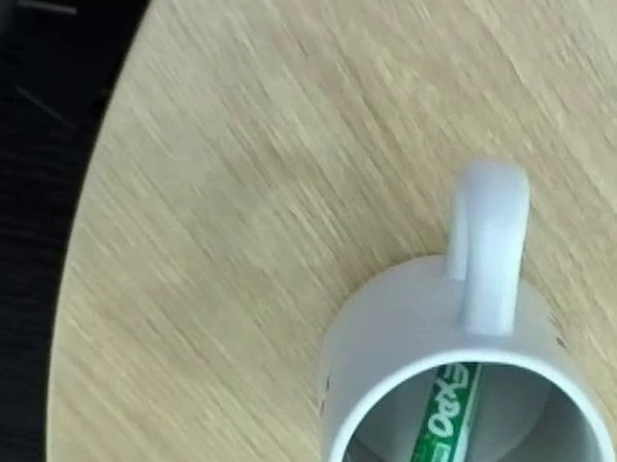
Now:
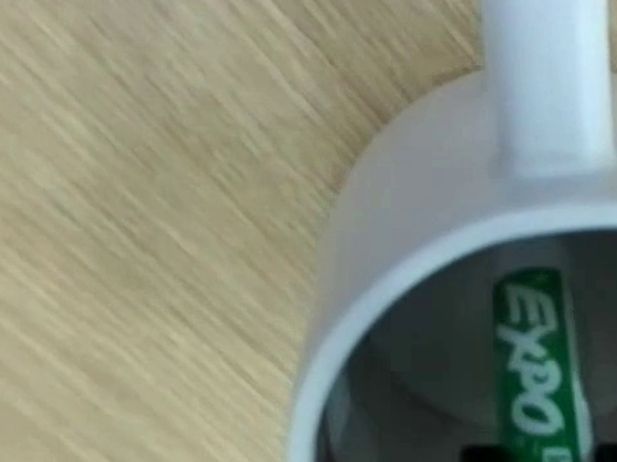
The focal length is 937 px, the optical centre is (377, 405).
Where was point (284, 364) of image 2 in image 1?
[277, 438]
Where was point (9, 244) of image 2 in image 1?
[110, 341]
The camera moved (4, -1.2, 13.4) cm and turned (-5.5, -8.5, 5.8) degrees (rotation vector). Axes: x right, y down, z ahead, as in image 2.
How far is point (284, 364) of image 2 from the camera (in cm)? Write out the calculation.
In image 1: (277, 438)
Lens distortion: small
Without the rotation = (277, 438) rotated by (5.5, 8.5, -5.8) degrees = (416, 351)
Disparity in x = 416 - 284 = 132 px
Pixels from centre = 416 - 377 = 39 px
Depth = (focal length * move right - pixels from centre * move ahead) / disparity = (937 * 4 - 39 * 13.4) / 132 = (3748 - 522.6) / 132 = 3225.4 / 132 = 24.4 cm
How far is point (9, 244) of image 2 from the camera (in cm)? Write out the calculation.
In image 1: (110, 341)
Lens distortion: small
Without the rotation = (110, 341) rotated by (5.5, 8.5, -5.8) degrees = (244, 273)
Disparity in x = 244 - 9 = 235 px
Pixels from centre = 244 - 377 = -133 px
Depth = (focal length * move right - pixels from centre * move ahead) / disparity = (937 * 4 - (-133) * 13.4) / 235 = (3748 - (-1782.2)) / 235 = 5530.2 / 235 = 23.5 cm
